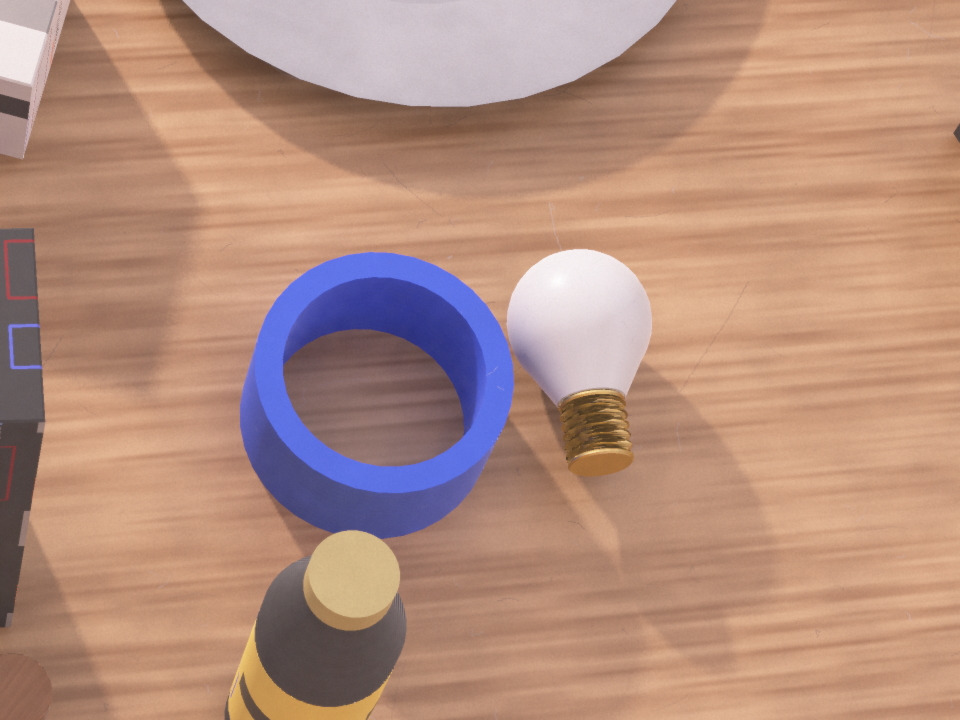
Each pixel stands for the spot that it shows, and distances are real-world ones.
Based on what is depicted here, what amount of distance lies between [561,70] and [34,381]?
1.165ft

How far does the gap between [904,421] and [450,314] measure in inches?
7.59

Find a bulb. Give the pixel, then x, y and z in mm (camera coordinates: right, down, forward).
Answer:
(583, 349), at (39, -4, 1281)

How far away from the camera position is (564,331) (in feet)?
4.20

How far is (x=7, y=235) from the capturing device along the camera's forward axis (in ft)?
3.58

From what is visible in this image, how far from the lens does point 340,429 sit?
130.2cm

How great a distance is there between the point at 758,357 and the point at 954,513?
0.10 m

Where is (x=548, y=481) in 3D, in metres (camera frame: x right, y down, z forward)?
(0.026, 0.046, 1.309)

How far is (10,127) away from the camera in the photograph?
1300mm

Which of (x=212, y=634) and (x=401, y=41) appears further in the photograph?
(x=401, y=41)

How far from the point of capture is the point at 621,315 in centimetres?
128.4

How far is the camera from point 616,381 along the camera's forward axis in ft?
4.22

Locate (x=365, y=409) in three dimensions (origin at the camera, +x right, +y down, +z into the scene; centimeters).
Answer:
(-4.4, 1.9, 130.7)

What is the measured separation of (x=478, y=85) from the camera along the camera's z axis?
135.1 centimetres

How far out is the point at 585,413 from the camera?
1282mm

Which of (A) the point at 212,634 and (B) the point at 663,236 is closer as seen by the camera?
(A) the point at 212,634
